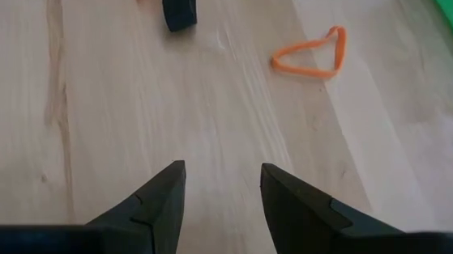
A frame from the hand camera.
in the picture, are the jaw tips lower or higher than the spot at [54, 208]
In the picture, the jaw tips appear higher than the spot at [54, 208].
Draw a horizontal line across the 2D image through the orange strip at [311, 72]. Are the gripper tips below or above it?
In the 2D image, the gripper tips are below the orange strip at [311, 72].
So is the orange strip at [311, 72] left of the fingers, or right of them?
Right!
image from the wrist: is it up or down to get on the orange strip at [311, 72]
The gripper should go up.
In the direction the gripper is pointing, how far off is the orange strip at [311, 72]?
Approx. 11.1 centimetres.
